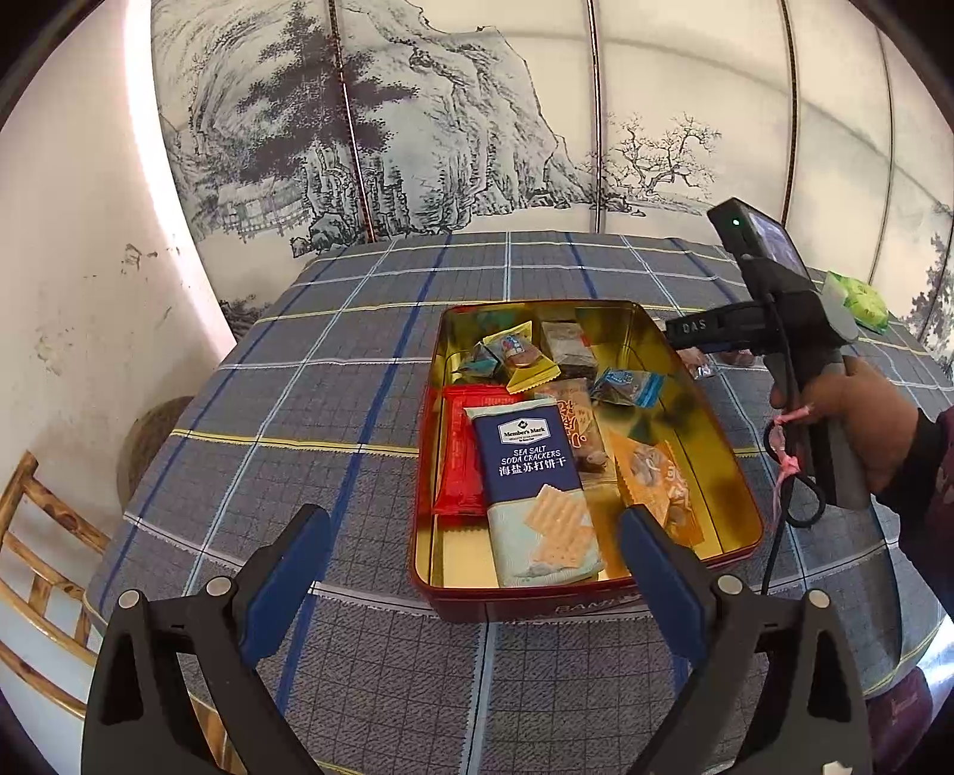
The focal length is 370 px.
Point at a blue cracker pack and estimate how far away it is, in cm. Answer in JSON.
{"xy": [538, 515], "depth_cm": 18.8}
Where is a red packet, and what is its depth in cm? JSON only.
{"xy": [462, 488], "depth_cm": 21.7}
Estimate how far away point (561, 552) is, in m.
0.175
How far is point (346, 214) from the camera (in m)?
0.685
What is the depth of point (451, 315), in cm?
30.3
